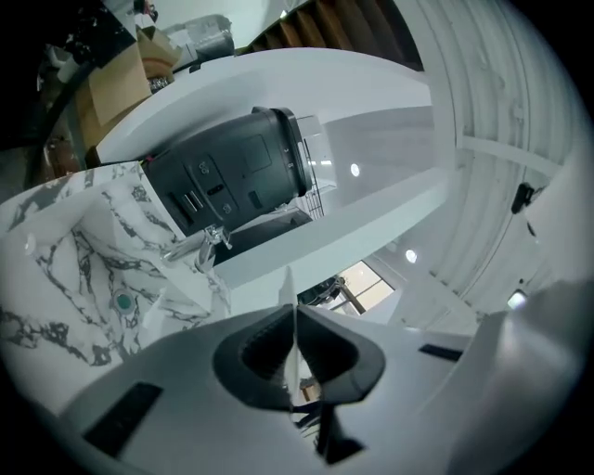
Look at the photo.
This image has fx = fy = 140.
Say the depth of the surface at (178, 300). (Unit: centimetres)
26.5 centimetres
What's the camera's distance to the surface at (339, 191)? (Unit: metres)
5.980 metres
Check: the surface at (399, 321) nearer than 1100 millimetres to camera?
No
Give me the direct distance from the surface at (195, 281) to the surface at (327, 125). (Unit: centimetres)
611.6 centimetres
